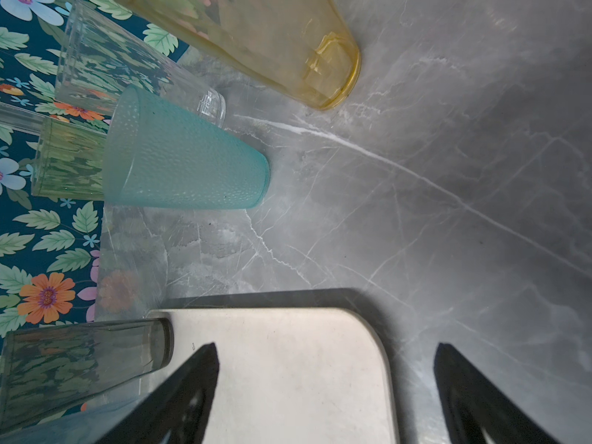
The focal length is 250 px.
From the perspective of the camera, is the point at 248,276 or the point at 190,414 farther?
the point at 248,276

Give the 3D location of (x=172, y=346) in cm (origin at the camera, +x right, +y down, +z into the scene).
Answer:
(-15.7, 15.1, 34.9)

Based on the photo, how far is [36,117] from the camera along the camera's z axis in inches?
25.94

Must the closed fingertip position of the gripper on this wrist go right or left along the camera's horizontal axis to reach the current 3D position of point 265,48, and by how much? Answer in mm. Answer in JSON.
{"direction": "left", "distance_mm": 27}

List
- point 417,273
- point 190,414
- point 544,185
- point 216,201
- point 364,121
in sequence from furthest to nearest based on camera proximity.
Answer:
point 216,201, point 364,121, point 417,273, point 544,185, point 190,414

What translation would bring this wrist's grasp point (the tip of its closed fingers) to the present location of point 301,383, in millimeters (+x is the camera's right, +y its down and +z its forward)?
(-4, 70, 104)

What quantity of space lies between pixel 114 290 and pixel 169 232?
10.16 inches

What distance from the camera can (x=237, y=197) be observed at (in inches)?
9.26

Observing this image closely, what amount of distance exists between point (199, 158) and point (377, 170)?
0.131 meters

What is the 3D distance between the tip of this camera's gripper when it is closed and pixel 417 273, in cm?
8.6

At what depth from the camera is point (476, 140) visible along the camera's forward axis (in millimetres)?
131

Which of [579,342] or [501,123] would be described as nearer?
[579,342]

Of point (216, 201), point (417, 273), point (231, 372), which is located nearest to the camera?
point (417, 273)

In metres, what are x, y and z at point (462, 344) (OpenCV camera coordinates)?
(0.091, 0.063, 0.129)

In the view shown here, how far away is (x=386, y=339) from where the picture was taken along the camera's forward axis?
15.8 cm

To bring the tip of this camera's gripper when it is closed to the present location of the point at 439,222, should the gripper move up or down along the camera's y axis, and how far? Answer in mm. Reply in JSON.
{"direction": "up", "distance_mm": 47}

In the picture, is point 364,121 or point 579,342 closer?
point 579,342

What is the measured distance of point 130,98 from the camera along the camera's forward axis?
18.3cm

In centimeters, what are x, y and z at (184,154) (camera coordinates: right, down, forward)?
(-7.7, -4.5, 18.4)

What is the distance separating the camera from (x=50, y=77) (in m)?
0.548

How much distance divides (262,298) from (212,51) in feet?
0.617

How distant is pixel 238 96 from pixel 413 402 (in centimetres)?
32.5

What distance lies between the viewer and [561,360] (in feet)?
0.333

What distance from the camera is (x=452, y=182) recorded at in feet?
0.453

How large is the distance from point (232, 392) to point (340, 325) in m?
0.150

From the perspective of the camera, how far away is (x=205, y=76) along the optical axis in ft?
1.230

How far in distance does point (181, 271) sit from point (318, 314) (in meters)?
0.245
